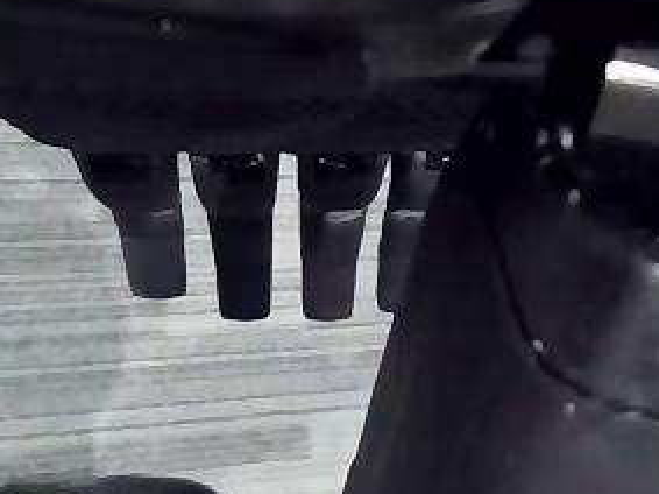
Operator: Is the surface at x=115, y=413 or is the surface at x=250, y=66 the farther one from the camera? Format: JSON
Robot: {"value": "surface at x=115, y=413"}
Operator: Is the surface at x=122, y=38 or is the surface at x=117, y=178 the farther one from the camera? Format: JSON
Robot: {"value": "surface at x=117, y=178"}
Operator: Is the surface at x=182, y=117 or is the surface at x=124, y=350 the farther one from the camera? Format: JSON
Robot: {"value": "surface at x=124, y=350"}
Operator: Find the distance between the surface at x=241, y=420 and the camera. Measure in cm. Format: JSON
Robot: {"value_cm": 57.4}
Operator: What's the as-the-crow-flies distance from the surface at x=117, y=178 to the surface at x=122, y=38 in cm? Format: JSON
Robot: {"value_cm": 7.2}
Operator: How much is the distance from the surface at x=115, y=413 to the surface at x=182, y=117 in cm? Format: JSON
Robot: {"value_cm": 53.4}
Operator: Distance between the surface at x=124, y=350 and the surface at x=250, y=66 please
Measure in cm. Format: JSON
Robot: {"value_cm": 54.9}
